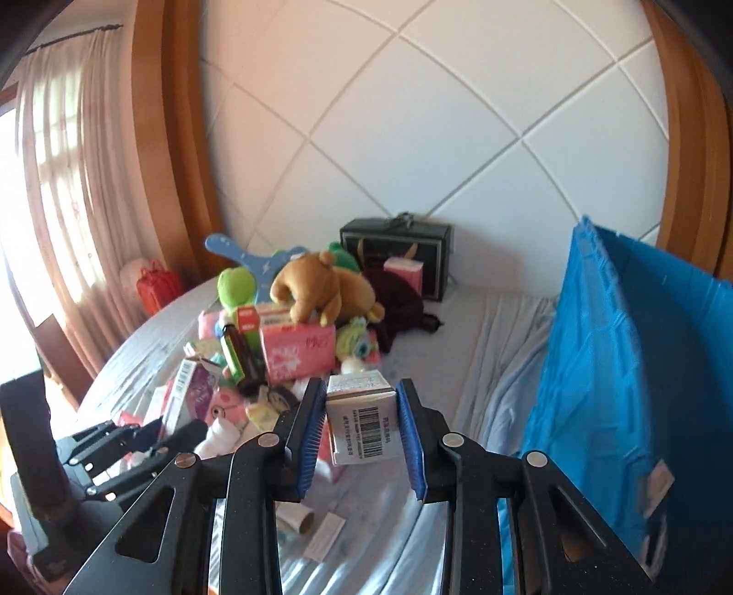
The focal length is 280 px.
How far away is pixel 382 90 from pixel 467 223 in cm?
41.8

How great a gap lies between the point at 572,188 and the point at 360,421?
75.3cm

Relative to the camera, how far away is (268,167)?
0.794m

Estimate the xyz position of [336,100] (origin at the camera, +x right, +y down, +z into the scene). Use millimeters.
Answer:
(-76, -566, 611)

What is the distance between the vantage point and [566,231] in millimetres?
588

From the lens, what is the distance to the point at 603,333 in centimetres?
16.4

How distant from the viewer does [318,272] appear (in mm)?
413

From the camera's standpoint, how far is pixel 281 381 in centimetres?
43.4

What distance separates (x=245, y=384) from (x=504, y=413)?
1.368 ft

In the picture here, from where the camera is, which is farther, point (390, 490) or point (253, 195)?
point (253, 195)

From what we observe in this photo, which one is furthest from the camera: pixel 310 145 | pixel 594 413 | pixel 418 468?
pixel 310 145

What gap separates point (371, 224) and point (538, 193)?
0.450m

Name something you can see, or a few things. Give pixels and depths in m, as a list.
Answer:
- small white medicine box [362,421]: 0.111 m

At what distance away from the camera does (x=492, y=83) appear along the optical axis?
460mm

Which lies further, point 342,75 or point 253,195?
point 253,195

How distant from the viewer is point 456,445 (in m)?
0.070

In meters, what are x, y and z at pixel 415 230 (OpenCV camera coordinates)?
(0.125, -0.197, 0.669)

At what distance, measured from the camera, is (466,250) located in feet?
2.400
